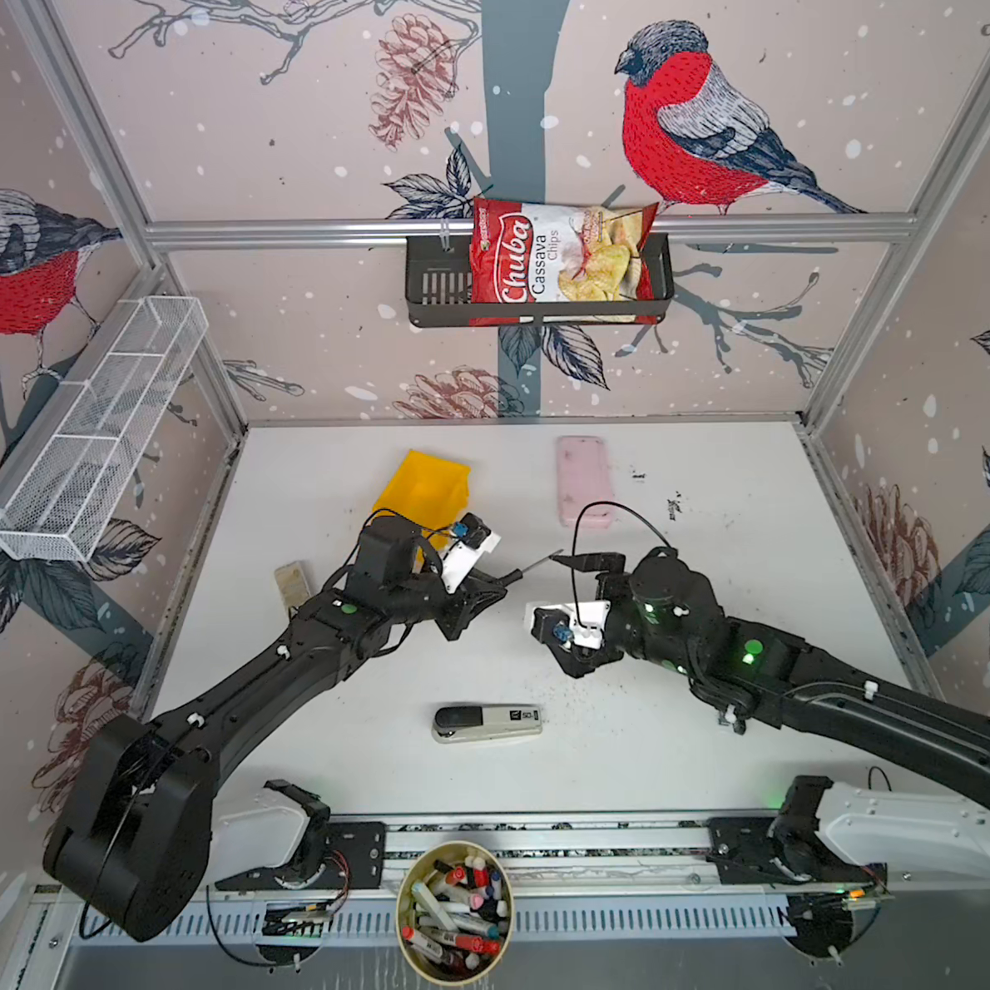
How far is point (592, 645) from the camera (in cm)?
64.7
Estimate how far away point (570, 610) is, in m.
0.97
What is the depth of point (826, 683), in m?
0.50
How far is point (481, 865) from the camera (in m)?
0.65
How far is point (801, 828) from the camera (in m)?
0.64
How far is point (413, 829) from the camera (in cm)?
77.9
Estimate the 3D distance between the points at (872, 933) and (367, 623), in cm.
68.3
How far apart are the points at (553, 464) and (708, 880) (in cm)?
67.7
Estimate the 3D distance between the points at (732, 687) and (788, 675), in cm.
4.8
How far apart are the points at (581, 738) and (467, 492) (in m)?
0.44
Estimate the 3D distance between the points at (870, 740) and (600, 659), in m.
0.26
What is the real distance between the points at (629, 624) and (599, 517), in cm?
42.3
